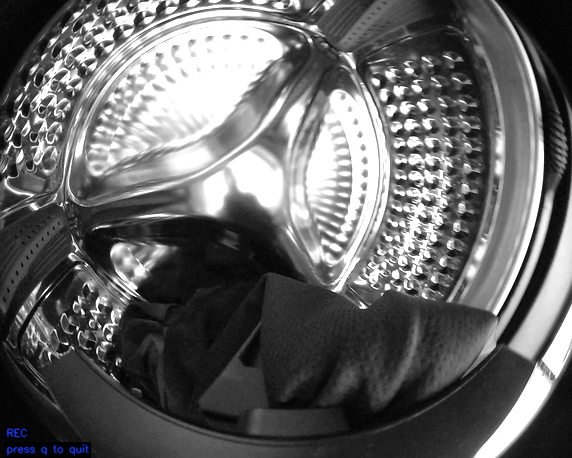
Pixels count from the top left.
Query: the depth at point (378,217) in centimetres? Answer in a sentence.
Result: The distance between the lens and point (378,217) is 25.4 cm.
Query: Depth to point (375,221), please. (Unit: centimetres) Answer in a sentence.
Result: From the viewpoint of this photo, point (375,221) is 25.7 cm away.
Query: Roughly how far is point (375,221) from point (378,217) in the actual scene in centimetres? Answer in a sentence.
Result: The actual distance between point (375,221) and point (378,217) is close to 0.7 cm.
